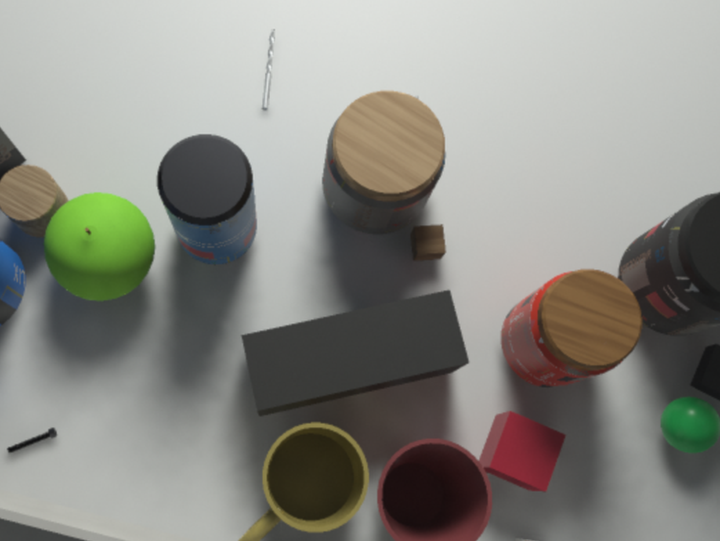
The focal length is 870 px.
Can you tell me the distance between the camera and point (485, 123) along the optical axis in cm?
75.1

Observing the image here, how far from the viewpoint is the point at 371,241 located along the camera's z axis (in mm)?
718

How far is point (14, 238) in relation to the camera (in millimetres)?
691

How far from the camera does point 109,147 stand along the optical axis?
2.349 feet

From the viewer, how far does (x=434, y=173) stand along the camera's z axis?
635 millimetres

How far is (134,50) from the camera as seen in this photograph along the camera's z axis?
738 millimetres

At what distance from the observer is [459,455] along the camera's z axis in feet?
1.95

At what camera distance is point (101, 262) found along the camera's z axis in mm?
621
